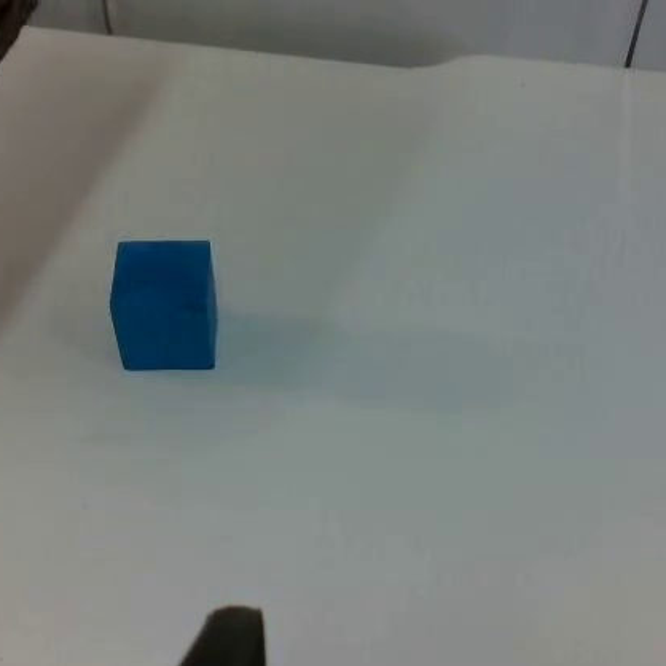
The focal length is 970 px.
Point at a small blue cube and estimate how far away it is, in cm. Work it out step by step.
Pixel: (161, 290)
Edges: (161, 243), (164, 368)
Span in pixels = √((164 − 161)² + (368 − 243)²) = 125 px
Actual span ≈ 6.4 cm
Depth = focal length × actual span ÷ span in pixels = 970 × 6.4 ÷ 125 = 49.7 cm
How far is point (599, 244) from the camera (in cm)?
56.8
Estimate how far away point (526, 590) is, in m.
0.421
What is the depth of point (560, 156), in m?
0.621
